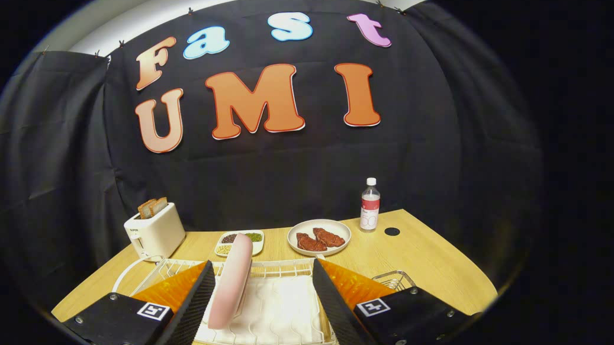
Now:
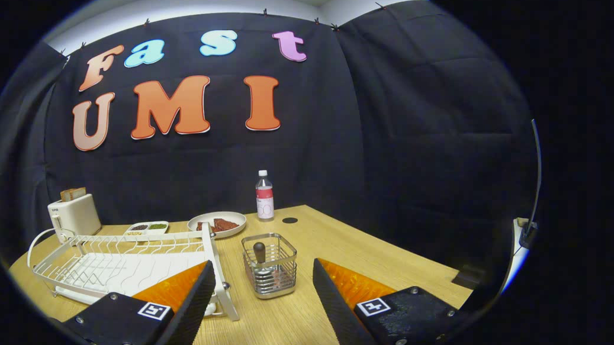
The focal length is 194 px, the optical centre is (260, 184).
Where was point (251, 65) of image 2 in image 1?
[338, 52]
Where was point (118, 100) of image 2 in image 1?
[188, 96]
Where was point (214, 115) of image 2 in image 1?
[305, 109]
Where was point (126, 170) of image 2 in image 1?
[210, 173]
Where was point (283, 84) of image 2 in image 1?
[376, 74]
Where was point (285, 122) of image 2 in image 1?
[384, 117]
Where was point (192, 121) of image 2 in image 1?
[284, 117]
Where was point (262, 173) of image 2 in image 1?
[370, 181]
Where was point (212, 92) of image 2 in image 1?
[300, 83]
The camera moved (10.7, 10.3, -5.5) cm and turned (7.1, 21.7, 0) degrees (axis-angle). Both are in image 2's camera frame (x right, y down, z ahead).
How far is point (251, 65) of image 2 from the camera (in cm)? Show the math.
Same point in image 1: (338, 52)
Lens distortion: too large to triangulate
Estimated depth ≈ 71.8 cm
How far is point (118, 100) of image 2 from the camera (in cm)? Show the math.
Same point in image 1: (188, 96)
Lens distortion: too large to triangulate
Estimated depth ≈ 60.0 cm
